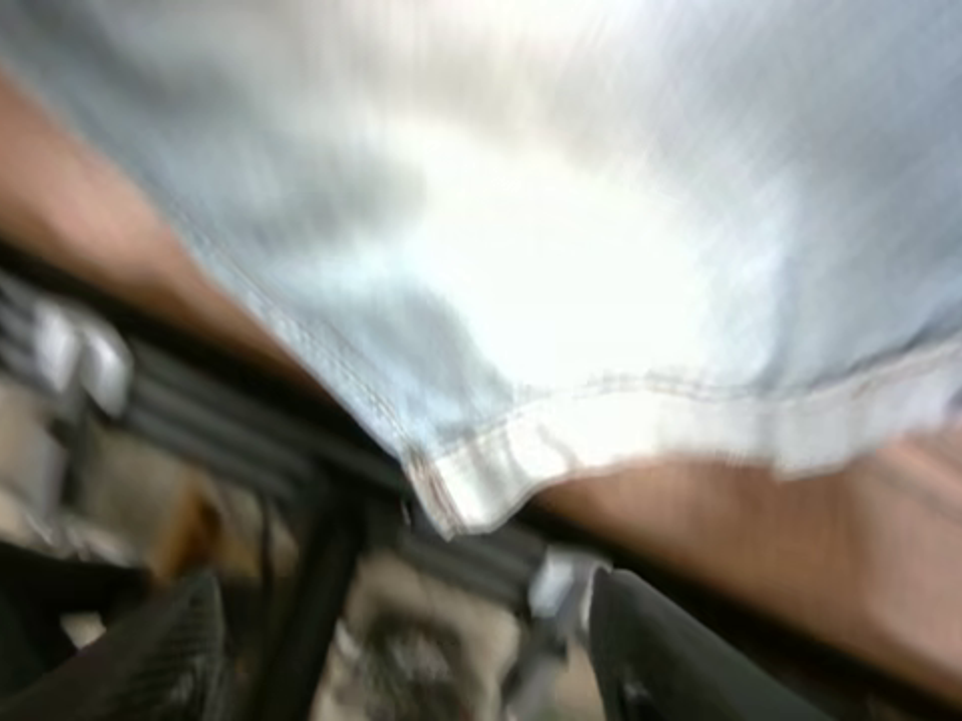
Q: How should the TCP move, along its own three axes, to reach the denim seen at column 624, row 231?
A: In gripper coordinates, the offset from the fingertips to the denim seen at column 624, row 231 is 5.5 cm right, 2.9 cm up and 10.4 cm forward.
